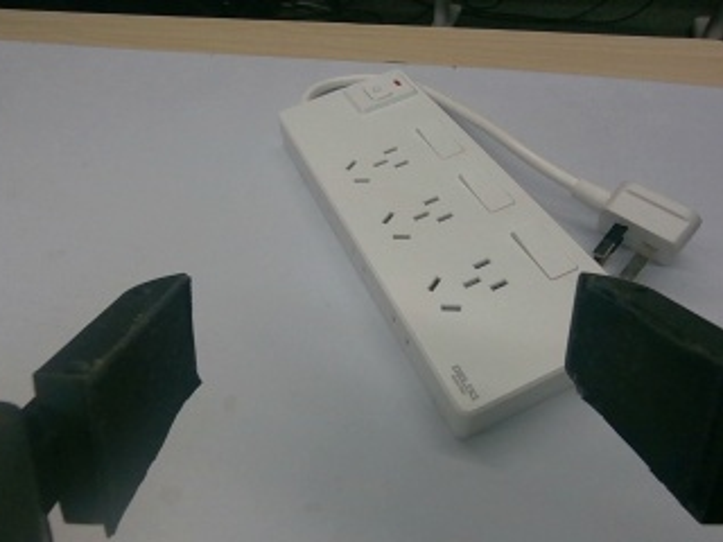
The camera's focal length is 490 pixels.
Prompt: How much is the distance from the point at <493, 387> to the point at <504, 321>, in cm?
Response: 2.9 cm

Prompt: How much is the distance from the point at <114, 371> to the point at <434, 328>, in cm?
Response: 14.7 cm

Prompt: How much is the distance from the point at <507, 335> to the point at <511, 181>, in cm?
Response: 8.5 cm

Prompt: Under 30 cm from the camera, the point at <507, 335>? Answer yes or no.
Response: Yes

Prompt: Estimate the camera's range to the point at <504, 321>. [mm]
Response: 198 mm

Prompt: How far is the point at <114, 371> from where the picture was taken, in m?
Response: 0.066 m

